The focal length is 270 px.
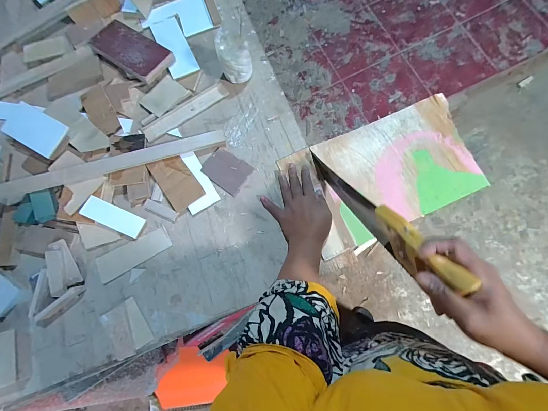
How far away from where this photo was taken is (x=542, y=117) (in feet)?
3.929

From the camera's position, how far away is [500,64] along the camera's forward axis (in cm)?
115.1

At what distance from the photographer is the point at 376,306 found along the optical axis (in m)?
1.123

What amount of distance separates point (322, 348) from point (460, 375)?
0.155 m

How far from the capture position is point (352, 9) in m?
1.265

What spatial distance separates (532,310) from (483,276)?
47.54 inches

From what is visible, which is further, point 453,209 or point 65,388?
point 453,209

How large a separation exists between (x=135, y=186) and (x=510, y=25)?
63.52 inches

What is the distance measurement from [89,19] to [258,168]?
1.837ft

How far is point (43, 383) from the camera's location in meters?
0.503

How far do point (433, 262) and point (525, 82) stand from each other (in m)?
1.449

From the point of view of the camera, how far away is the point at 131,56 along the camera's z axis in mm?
591

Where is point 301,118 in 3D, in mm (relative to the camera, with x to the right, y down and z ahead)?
(121, -387, 1200)

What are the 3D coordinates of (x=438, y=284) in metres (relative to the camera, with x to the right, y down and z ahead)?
(0.173, 0.083, 0.282)

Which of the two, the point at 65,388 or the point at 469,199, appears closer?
the point at 65,388

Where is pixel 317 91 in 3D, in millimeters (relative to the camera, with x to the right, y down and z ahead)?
(195, -519, 1217)

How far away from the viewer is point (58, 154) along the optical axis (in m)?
0.565

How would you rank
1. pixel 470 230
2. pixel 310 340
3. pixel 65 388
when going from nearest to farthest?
1. pixel 310 340
2. pixel 65 388
3. pixel 470 230

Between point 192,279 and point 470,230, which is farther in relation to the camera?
point 470,230

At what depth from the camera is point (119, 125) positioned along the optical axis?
23.09 inches

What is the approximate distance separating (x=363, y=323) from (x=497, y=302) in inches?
37.65

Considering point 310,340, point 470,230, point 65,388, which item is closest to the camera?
point 310,340

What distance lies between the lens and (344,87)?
1205 mm
